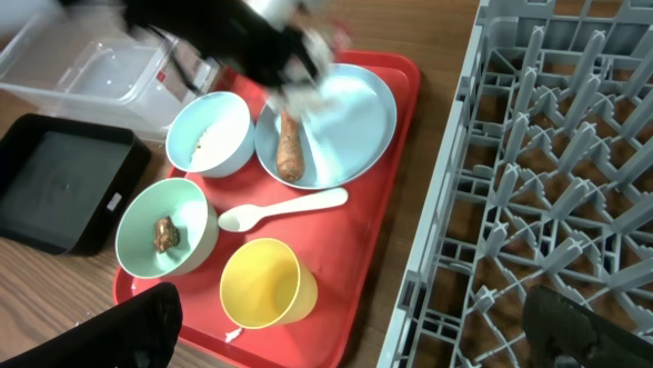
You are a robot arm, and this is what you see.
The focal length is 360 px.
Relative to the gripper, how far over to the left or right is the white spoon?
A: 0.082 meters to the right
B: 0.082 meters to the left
B: 0.082 meters to the left

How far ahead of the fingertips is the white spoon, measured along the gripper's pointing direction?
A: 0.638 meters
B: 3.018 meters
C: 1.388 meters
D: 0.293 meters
D: 0.293 meters

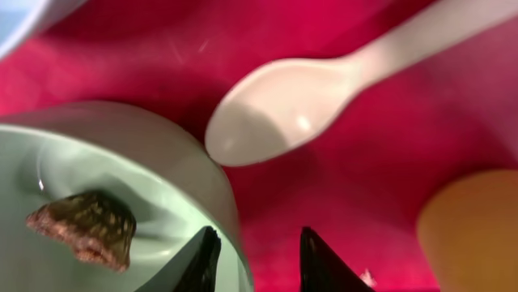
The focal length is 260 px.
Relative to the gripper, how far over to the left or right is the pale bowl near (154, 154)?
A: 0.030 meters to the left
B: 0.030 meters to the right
A: 0.030 meters to the left

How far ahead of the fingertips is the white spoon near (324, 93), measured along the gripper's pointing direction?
0.017 meters

